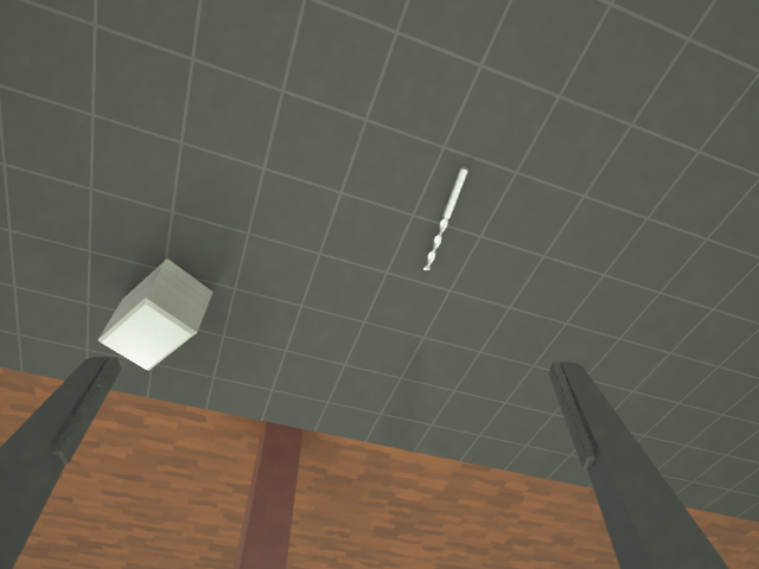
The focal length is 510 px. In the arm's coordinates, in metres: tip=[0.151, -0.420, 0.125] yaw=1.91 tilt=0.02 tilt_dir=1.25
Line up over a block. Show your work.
Block: at (157, 315)
Going straight down, the gripper lands at: (348, 180)
Error right in the picture: about -0.075 m
Error up in the picture: about -0.044 m
Picture right, in the arm's axes = (cos(yaw), sin(yaw)) = (cos(1.91), sin(1.91)) = (-0.333, 0.943)
Picture up, in the arm's axes = (-sin(yaw), cos(yaw)) = (-0.943, -0.333)
Move = error right * picture right + error up * picture up = -0.075 * (-0.333, 0.943) + (-0.044) * (-0.943, -0.333) = (0.066, -0.056) m
New position = tip + move = (0.151, -0.420) + (0.066, -0.056) = (0.217, -0.476) m
Length of the move = sqrt(0.066^2 + (-0.056)^2) = 0.087 m
Lined up already (within 0.02 m)? 0.087 >= 0.02, so no
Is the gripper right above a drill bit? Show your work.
Drill bit: at (447, 213)
Going straight down, the gripper lands at: (348, 180)
Error right in the picture: about 0.039 m
Error up in the picture: about -0.013 m
Picture right, in the arm's axes = (cos(yaw), sin(yaw)) = (cos(1.91), sin(1.91)) = (-0.333, 0.943)
Picture up, in the arm's axes = (-sin(yaw), cos(yaw)) = (-0.943, -0.333)
Move = error right * picture right + error up * picture up = 0.039 * (-0.333, 0.943) + (-0.013) * (-0.943, -0.333) = (-0.001, 0.041) m
New position = tip + move = (0.151, -0.420) + (-0.001, 0.041) = (0.150, -0.379) m
Length of the move = sqrt((-0.001)^2 + 0.041^2) = 0.041 m
Lined up (within 0.02 m)? 0.041 >= 0.02, so no
